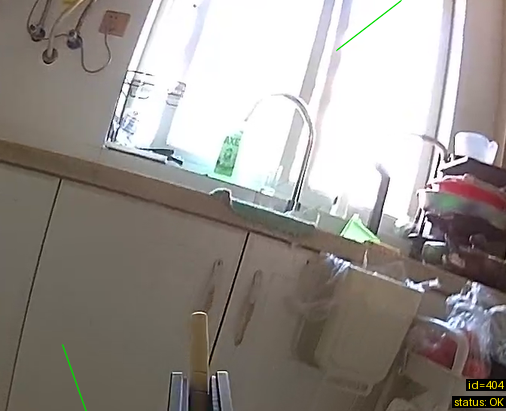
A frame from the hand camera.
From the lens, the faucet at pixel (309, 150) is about 145.3 centimeters away.
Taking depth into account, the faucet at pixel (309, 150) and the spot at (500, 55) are 92.3 centimeters apart.
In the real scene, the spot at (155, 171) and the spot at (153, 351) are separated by 68.8 centimeters, point to point.
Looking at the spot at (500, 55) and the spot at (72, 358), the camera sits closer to the spot at (72, 358).
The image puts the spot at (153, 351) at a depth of 82.8 centimeters.
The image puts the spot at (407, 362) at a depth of 76.5 centimeters.
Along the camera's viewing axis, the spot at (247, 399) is 83.2 centimeters out.
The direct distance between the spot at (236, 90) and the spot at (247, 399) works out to 103.5 centimeters.
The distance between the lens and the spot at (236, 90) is 153.5 centimeters.
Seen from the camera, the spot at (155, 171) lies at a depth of 139.1 centimeters.
